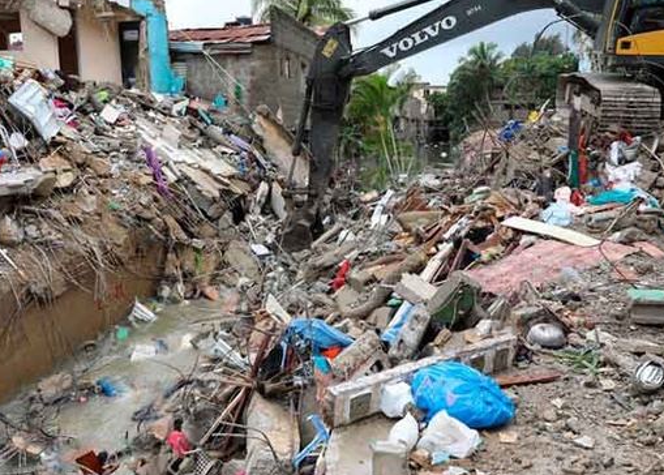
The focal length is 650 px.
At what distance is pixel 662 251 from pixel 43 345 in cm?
622

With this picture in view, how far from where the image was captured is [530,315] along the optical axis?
4498 mm

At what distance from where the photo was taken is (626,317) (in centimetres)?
444

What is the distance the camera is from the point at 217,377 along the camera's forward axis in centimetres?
537

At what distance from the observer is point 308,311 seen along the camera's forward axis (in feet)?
22.1

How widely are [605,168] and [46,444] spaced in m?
6.50

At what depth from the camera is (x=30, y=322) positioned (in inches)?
265

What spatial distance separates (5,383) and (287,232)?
4.77m

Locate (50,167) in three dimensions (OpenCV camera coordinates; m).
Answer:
(-3.59, -0.89, 8.15)

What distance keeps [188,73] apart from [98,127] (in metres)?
5.27

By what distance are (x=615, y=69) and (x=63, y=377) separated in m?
7.51

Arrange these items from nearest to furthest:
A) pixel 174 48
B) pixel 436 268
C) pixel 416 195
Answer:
pixel 436 268 → pixel 416 195 → pixel 174 48

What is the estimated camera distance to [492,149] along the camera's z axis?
10.8 metres

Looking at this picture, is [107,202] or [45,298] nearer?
[45,298]

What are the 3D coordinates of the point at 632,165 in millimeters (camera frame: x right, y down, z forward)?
(3291, -793, 7244)

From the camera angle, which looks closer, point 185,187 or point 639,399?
point 639,399

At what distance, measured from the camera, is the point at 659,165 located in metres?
7.19

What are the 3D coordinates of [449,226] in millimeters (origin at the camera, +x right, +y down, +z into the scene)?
(1342, -126, 7474)

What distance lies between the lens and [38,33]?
1241 centimetres

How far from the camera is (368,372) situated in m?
4.29

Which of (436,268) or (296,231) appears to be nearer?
(436,268)

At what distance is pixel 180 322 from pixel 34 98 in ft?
12.1

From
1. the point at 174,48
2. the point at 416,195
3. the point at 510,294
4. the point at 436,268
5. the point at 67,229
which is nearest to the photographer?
the point at 510,294
